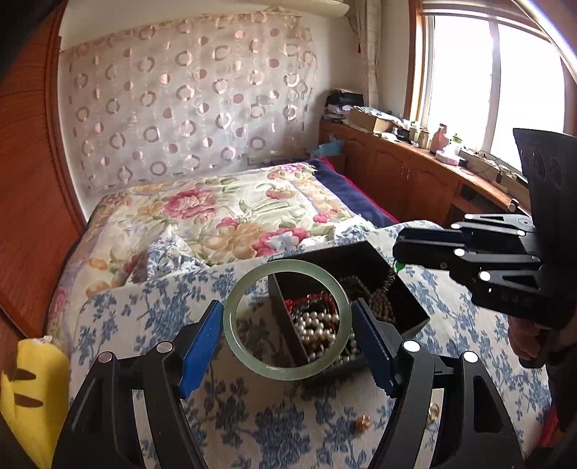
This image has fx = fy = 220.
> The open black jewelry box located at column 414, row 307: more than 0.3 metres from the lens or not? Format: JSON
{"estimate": false}
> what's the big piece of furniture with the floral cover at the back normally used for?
it's a bed, normally used for sleeping on.
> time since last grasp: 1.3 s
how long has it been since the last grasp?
1.3 seconds
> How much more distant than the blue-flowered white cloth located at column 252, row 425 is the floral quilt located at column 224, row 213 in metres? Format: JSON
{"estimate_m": 0.788}
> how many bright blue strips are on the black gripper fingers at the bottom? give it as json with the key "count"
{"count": 2}
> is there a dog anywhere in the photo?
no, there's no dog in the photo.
